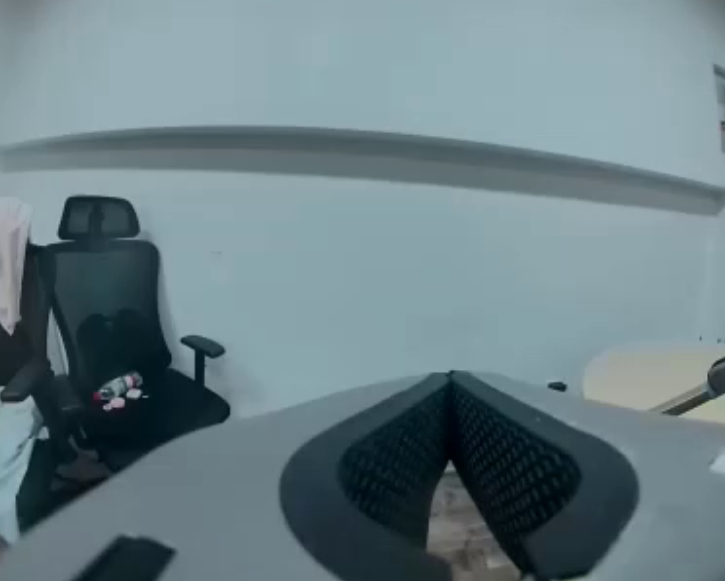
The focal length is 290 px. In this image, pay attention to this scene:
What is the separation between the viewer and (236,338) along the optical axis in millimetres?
1336

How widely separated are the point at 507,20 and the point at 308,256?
4.132 ft

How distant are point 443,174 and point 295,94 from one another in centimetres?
64.0

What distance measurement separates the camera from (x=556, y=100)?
803mm

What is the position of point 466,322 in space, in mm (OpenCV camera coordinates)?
(425, 146, 1194)

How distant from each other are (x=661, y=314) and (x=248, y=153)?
7.145 feet

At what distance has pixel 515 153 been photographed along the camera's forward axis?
2.971ft

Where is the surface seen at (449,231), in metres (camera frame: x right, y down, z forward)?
(0.338, -0.231, 1.116)

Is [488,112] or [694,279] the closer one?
[488,112]

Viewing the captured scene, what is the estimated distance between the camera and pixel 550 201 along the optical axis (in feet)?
3.378

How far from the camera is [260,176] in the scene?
3.813ft

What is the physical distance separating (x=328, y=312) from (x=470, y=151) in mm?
854

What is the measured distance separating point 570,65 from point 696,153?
0.854 meters

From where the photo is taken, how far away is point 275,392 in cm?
137.5

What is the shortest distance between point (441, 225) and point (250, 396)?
1.148 metres

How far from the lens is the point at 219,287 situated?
1294 millimetres

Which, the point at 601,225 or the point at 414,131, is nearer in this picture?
the point at 414,131

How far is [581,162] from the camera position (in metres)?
0.869

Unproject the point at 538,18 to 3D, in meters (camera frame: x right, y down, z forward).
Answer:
(0.653, -1.094, 0.717)

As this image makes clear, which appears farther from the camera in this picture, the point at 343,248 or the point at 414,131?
the point at 343,248

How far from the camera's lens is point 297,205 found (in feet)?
3.836
